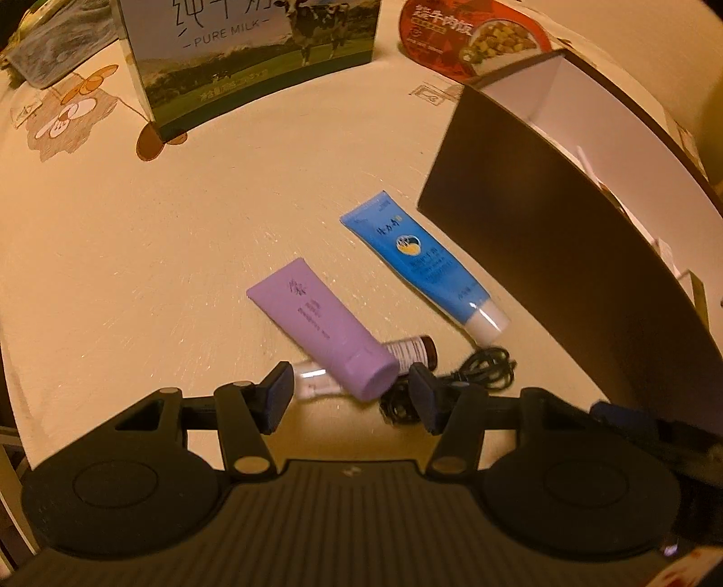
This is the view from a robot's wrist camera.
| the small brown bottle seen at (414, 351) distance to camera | 19.0 cm. |
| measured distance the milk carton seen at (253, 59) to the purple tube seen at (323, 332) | 27.1 cm. |
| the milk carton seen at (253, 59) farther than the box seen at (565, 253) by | 8.5 cm. |
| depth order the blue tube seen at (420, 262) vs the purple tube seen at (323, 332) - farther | The blue tube. |
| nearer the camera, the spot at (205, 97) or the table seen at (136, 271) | The table seen at (136, 271). |
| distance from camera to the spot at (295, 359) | 20.4 cm. |
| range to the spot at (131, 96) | 30.3 cm. |
